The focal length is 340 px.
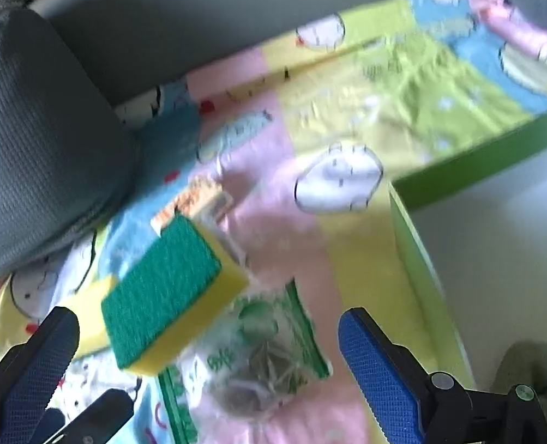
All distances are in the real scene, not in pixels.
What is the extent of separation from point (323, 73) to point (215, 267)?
35.4 centimetres

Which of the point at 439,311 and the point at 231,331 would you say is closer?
the point at 439,311

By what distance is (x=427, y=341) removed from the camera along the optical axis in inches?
7.19

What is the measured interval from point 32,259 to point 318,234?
368 millimetres

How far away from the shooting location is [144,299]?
0.612ft

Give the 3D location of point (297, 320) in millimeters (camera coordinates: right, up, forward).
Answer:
(15, -54, 182)

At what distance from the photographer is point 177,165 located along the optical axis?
42.4cm

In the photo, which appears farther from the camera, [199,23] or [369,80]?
[199,23]

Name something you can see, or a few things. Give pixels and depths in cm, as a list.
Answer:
- packet (255,362): 16.3 cm
- green-topped sponge (170,296): 17.6 cm
- green-rimmed white box (495,160): 17.5 cm

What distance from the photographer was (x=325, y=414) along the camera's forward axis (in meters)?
0.179

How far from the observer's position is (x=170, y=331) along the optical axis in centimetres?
17.1

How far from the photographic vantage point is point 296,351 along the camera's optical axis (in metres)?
0.169

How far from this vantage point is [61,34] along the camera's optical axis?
0.395 meters

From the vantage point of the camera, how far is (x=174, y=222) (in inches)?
8.09

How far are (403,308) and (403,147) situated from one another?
147 millimetres

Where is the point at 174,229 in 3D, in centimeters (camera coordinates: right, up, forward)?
(-6.1, -0.5, 20.1)

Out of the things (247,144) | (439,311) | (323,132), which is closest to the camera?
(439,311)

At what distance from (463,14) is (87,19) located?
59.6 centimetres
